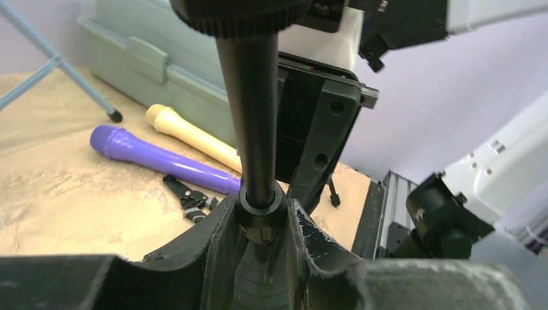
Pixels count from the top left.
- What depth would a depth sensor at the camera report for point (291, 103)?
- 0.169 meters
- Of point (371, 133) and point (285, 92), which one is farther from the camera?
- Point (371, 133)
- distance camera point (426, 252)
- 0.354 meters
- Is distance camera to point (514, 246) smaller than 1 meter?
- Yes
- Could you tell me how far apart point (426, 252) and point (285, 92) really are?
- 0.308 meters
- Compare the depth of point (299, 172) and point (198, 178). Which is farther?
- Point (198, 178)
